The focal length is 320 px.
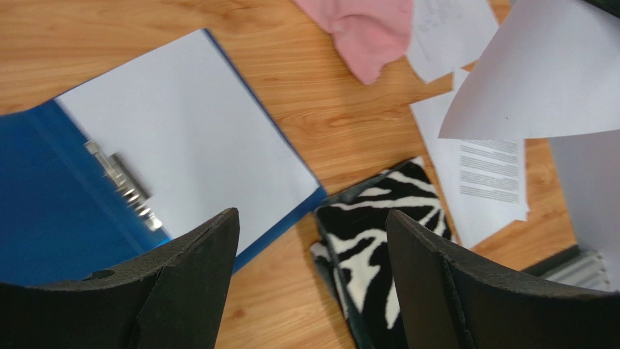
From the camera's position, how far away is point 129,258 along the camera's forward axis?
0.394m

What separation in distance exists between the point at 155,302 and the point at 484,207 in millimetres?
671

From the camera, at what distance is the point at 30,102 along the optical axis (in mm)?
380

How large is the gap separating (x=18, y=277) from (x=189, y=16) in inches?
15.73

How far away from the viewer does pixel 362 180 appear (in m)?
0.532

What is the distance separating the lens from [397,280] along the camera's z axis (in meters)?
0.128

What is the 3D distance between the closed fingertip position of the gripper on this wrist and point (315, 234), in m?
0.346

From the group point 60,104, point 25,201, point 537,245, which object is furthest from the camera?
point 537,245

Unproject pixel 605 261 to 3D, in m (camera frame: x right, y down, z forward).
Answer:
(0.689, 0.199, 0.736)

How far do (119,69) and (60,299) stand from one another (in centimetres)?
46.7

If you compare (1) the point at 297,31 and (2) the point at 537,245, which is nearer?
(1) the point at 297,31

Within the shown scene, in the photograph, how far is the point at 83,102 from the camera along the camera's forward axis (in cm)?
39.9

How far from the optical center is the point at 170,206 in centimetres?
41.9

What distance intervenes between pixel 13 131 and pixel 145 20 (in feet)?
0.711

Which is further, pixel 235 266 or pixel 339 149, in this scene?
pixel 339 149

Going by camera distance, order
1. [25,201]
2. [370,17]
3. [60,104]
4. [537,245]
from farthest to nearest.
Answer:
1. [537,245]
2. [370,17]
3. [60,104]
4. [25,201]

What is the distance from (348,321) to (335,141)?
0.905 feet

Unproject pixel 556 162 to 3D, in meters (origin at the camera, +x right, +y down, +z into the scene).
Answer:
(0.573, -0.036, 0.737)

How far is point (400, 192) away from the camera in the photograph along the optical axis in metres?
0.513

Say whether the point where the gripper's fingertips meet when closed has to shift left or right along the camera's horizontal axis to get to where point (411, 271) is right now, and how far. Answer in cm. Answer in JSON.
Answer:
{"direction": "right", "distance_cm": 3.5}

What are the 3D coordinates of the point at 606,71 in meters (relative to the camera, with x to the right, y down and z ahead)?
(0.258, -0.094, 0.275)

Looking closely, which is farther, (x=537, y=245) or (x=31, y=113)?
(x=537, y=245)

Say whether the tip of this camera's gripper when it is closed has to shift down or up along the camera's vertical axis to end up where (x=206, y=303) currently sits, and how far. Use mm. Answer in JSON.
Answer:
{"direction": "down", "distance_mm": 22}

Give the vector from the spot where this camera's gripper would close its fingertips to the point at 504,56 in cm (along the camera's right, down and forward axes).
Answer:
(18.4, -13.6, 15.1)

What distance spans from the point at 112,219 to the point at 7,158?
0.431 ft

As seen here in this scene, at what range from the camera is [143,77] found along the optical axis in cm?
42.8

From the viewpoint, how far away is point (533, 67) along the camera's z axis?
0.290 meters
